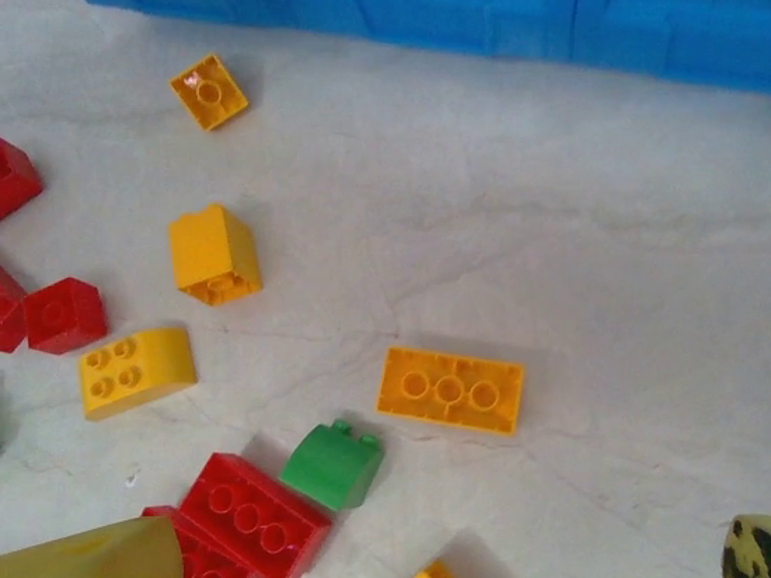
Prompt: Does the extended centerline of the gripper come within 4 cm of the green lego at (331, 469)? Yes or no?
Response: no

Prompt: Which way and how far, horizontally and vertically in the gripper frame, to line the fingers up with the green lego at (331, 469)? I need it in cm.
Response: left 5.1 cm; down 8.6 cm

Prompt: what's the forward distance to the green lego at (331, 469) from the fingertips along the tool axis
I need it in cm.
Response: 12.4 cm

